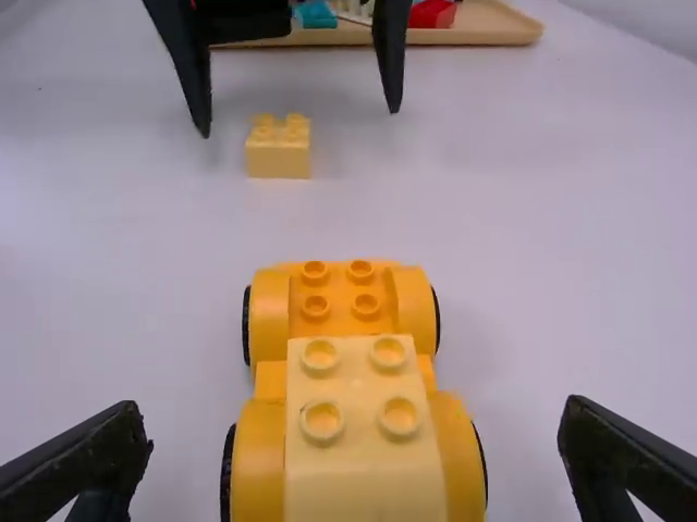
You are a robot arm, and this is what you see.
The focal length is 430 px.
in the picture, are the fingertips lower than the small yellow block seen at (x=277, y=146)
yes

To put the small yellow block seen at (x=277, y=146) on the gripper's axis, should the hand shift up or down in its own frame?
up

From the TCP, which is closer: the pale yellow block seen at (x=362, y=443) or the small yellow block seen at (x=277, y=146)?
the pale yellow block

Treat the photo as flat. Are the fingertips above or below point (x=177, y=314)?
below

